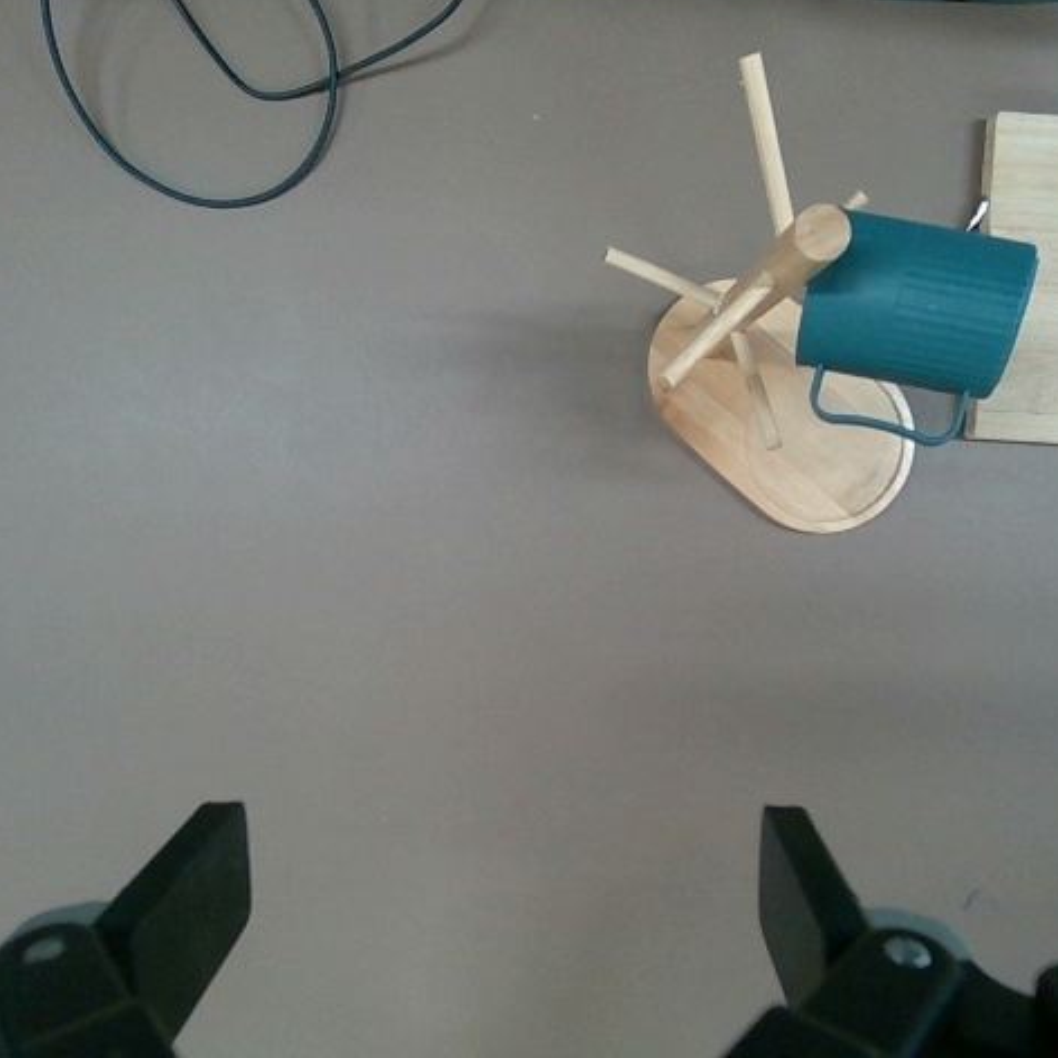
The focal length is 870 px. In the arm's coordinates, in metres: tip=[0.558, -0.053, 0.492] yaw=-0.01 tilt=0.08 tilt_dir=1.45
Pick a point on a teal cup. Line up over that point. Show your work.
Teal cup: pixel (922, 305)
Where the gripper would land: (541, 606)
Offset right in the picture ≈ 0.180 m
Offset up in the picture ≈ 0.160 m
Picture right, in the arm's axes = (cos(yaw), sin(yaw)) = (cos(-0.01), sin(-0.01)) = (1.000, -0.010)
Picture up, in the arm's axes = (-sin(yaw), cos(yaw)) = (0.010, 1.000)
Move = offset right × picture right + offset up × picture up = 0.180 × (1.000, -0.010) + 0.160 × (0.010, 1.000) = (0.182, 0.158) m
New position = tip + move = (0.558, -0.053) + (0.182, 0.158) = (0.740, 0.105) m
Distance to move = √(0.182² + 0.158²) = 0.241 m
Lined up before moving (within 0.02 m)? 0.241 ≥ 0.02, so no
